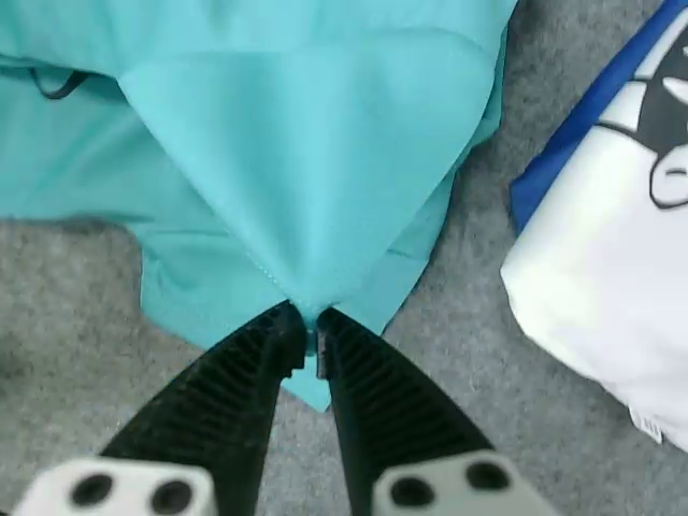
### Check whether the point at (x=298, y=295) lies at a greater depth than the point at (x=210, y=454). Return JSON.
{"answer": true}

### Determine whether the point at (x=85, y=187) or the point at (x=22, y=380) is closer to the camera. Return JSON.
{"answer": "point at (x=85, y=187)"}

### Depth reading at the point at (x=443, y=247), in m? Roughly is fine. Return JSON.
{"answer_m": 0.24}

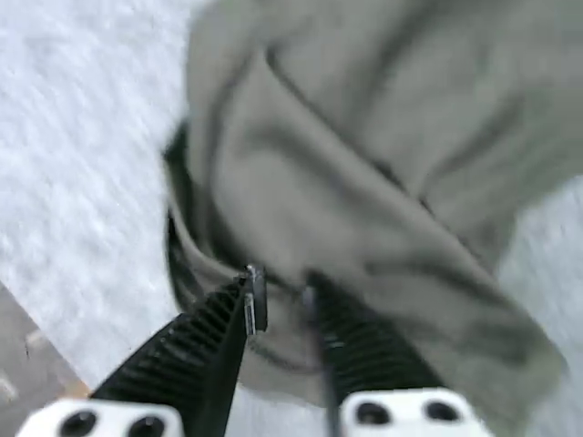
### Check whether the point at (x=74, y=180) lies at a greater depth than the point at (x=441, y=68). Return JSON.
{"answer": true}

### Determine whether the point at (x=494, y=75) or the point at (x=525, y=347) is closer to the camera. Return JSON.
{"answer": "point at (x=494, y=75)"}

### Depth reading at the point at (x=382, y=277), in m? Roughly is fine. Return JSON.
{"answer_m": 0.20}

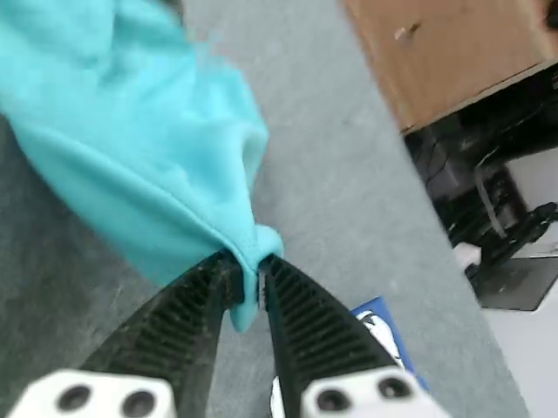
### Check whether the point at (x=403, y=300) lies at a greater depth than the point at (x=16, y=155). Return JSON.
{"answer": true}

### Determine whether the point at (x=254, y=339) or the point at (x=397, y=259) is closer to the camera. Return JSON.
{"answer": "point at (x=254, y=339)"}

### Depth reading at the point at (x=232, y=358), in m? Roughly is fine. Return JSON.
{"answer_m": 0.35}

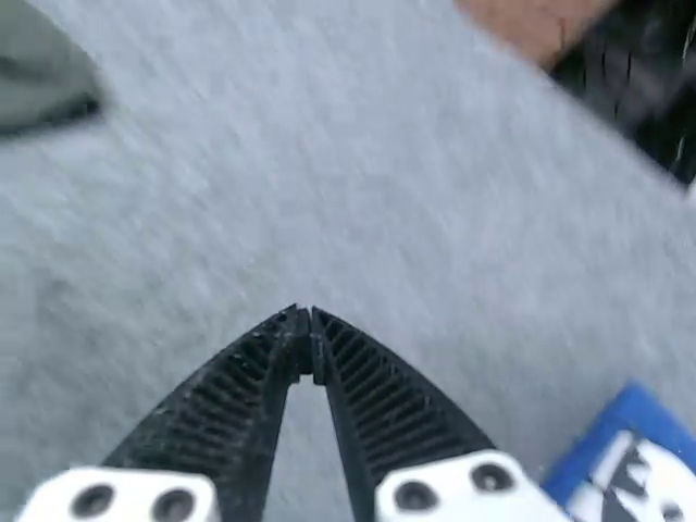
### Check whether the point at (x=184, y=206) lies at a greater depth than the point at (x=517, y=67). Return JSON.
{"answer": false}

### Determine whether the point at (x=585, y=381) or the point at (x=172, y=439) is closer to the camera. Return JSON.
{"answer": "point at (x=172, y=439)"}

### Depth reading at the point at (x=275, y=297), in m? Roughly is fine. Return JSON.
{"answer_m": 0.27}

